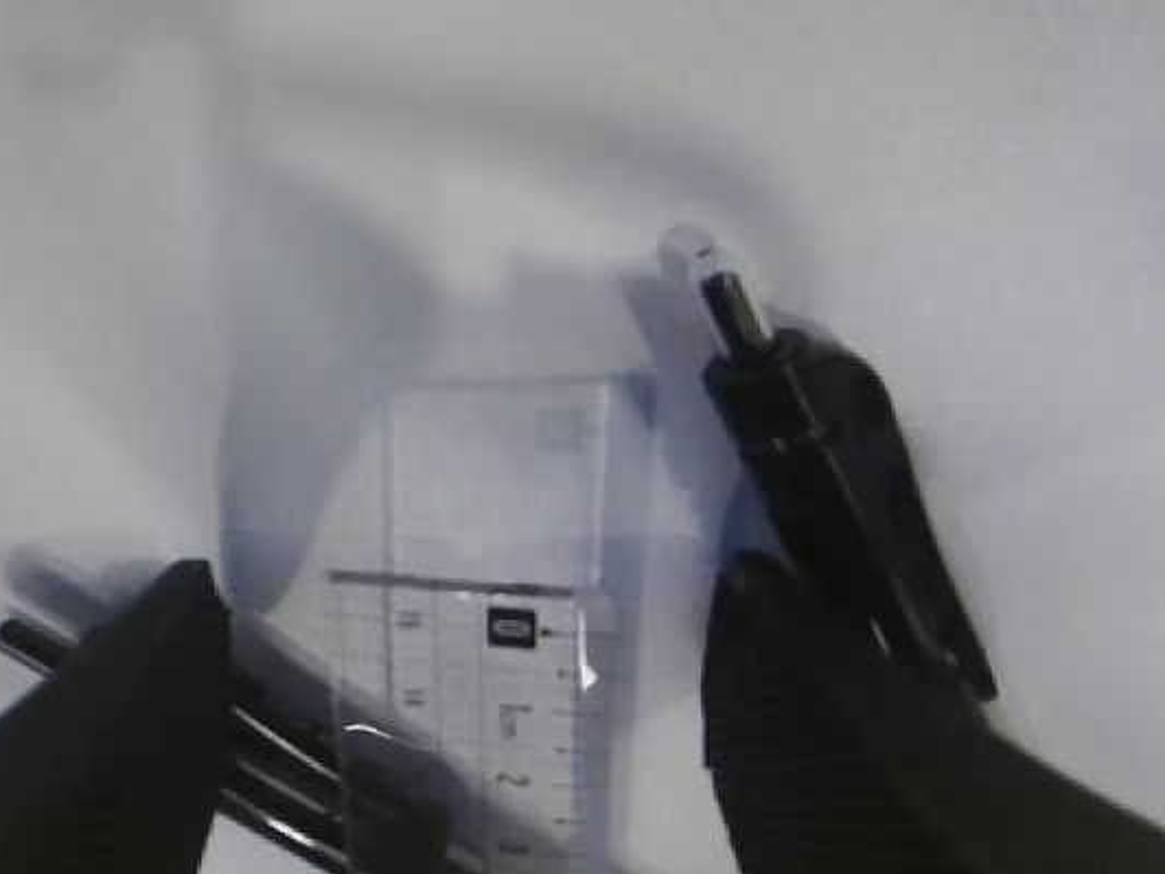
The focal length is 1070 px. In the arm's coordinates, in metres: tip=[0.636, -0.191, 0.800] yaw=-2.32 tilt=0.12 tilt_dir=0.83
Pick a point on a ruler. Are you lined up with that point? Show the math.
Ruler: pixel (498, 603)
Spot straight below the gripper: (458, 587)
Error right in the image ≈ 0.004 m
Error up in the image ≈ 0.007 m
Image right, in the arm's axes = (cos(yaw), sin(yaw)) = (cos(-2.32), sin(-2.32)) = (-0.681, -0.732)
Image up, in the arm's axes = (-sin(yaw), cos(yaw)) = (0.732, -0.681)
Move = error right × image right + error up × image up = 0.004 × (-0.681, -0.732) + 0.007 × (0.732, -0.681) = (0.002, -0.008) m
New position = tip + move = (0.636, -0.191) + (0.002, -0.008) = (0.638, -0.199) m
Distance to move = √(0.002² + (-0.008)²) = 0.008 m
Lined up (within 0.02 m)? 0.008 < 0.02, so yes
